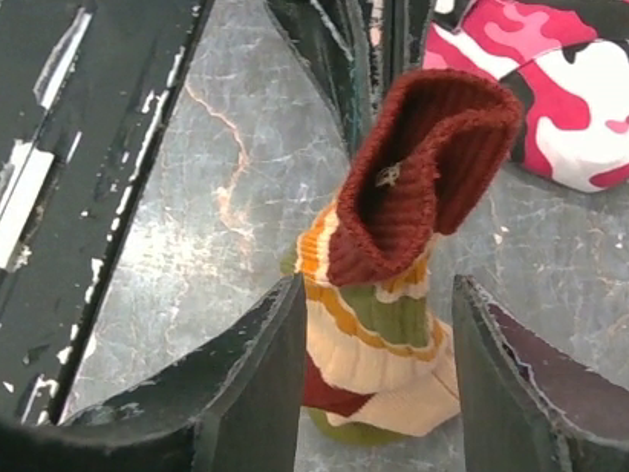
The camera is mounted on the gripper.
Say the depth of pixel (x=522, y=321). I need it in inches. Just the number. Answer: 14.8
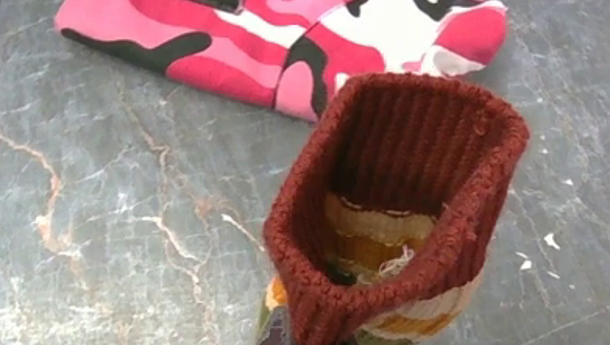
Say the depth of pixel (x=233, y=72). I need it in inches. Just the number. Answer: 16.7
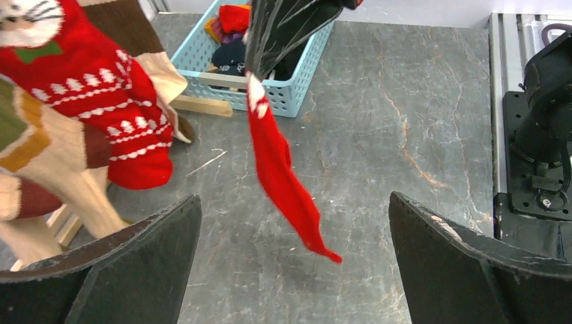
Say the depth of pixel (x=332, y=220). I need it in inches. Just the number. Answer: 16.1
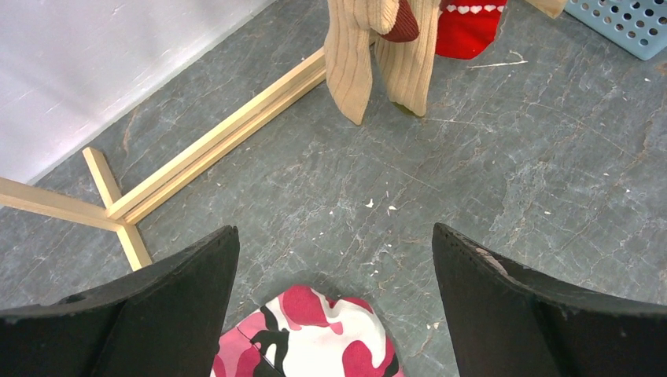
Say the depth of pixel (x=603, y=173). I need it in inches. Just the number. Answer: 13.7
